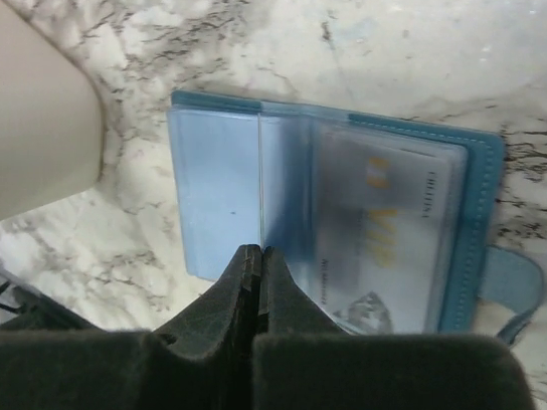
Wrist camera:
Q1. Quick one: depth of the spot at (293, 295)?
A1. 9.8cm.

Q2. Which one's further back, the spot at (171, 370) or the spot at (263, 130)?
A2. The spot at (263, 130).

Q3. Of the spot at (337, 302) and the spot at (398, 399), which is a longer way from the camera?
A3. The spot at (337, 302).

Q4. does the spot at (252, 186) exceed 8cm in distance from the camera
A4. Yes.

Q5. Camera distance of the spot at (287, 220)?
A5. 19.9cm.

Q6. From the spot at (287, 220), how far is the spot at (398, 399)?
A6. 16.8cm.

Q7. Judging from the image, how far is the spot at (171, 370) from the spot at (293, 295)?
A7. 6.0cm.

